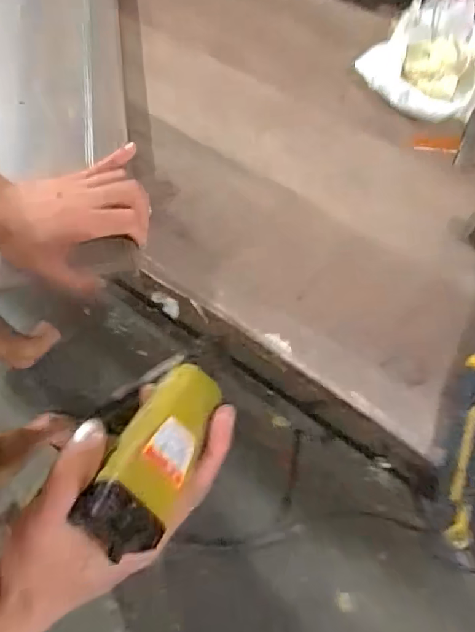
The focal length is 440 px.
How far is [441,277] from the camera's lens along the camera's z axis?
0.410 meters

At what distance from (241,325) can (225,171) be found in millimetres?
164

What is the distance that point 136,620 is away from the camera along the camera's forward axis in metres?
1.186

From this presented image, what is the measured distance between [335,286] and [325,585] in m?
1.057

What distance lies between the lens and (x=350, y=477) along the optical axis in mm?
1169

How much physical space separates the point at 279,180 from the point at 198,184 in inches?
3.32

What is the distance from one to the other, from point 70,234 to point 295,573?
1144 mm

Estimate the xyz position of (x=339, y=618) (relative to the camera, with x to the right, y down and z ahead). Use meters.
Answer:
(0.224, 0.668, 1.193)

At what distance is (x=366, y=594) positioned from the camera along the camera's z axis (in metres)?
1.218

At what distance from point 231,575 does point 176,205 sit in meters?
1.094

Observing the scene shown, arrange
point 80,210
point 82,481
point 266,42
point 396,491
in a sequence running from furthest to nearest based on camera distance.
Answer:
point 396,491
point 266,42
point 80,210
point 82,481

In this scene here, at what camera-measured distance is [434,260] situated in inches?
16.30

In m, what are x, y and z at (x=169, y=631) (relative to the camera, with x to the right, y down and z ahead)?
(-0.166, 0.707, 1.178)

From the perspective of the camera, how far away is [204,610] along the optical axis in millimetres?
1209

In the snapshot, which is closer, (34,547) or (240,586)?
(34,547)

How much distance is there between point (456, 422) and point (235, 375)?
0.913m

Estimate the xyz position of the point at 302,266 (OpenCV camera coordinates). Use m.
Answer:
(0.059, -0.050, 0.415)

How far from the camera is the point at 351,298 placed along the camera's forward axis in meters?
0.408

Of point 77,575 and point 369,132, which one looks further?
point 369,132

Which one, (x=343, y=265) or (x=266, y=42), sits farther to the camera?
(x=266, y=42)

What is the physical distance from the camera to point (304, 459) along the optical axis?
1.201 meters

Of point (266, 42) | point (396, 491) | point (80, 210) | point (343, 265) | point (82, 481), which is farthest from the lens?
point (396, 491)

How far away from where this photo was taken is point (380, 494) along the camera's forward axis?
1.139m
